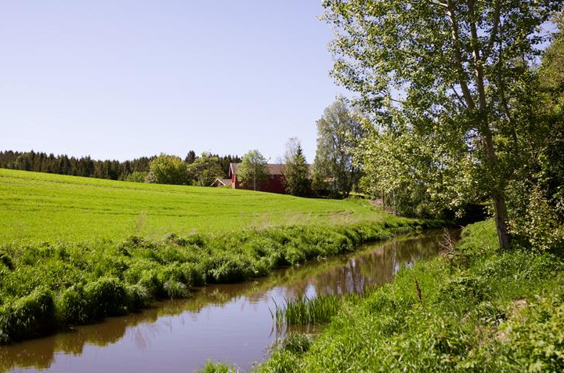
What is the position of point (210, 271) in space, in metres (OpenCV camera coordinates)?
(-3.01, 3.57, 18.04)

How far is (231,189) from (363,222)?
103 feet

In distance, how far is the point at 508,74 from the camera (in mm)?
13998

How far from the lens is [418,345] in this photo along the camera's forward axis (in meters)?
6.18

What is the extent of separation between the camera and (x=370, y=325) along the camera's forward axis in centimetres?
884

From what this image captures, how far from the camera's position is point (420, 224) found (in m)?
46.8

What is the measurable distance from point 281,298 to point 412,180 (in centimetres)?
628

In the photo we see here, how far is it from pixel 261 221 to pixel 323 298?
21.1 metres

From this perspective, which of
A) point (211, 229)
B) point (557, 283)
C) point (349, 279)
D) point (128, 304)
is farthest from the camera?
point (211, 229)

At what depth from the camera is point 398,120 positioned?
14878 millimetres

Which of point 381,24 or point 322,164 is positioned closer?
point 381,24

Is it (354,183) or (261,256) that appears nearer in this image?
(261,256)

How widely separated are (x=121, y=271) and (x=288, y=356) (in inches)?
355

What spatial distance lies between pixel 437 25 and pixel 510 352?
12.1 metres

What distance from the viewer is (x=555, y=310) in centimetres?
543

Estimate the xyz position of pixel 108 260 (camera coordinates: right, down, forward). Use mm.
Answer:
(-6215, 2656, 15447)

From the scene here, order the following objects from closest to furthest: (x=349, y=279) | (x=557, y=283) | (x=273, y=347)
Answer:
1. (x=557, y=283)
2. (x=273, y=347)
3. (x=349, y=279)

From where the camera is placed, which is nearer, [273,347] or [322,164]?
[273,347]

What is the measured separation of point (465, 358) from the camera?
18.0ft

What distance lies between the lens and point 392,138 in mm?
15063

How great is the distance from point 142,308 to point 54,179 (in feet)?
122

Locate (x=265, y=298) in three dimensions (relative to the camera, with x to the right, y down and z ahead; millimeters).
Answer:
(-616, 4125, 15726)

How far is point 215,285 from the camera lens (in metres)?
17.7
